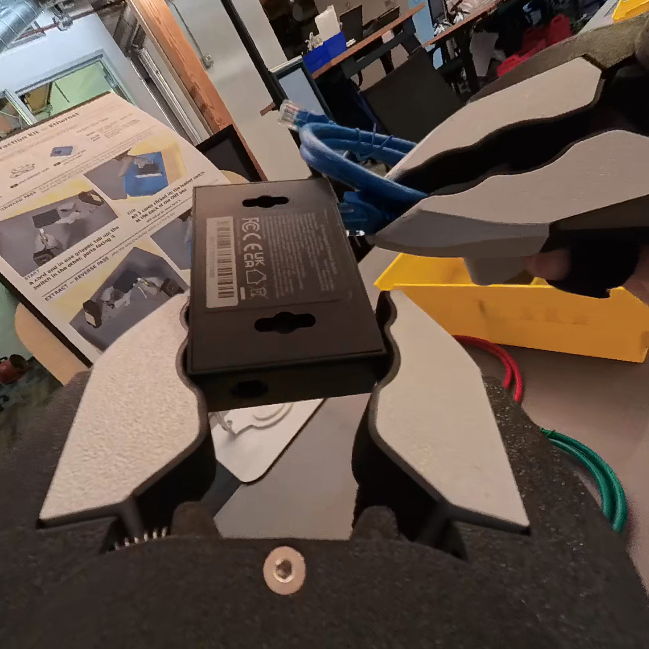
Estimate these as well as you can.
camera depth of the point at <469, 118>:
14.4 centimetres
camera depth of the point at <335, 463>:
44.4 centimetres
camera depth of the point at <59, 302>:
35.9 centimetres
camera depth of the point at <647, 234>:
11.5 centimetres
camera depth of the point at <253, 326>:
9.9 centimetres
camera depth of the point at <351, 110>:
270.2 centimetres
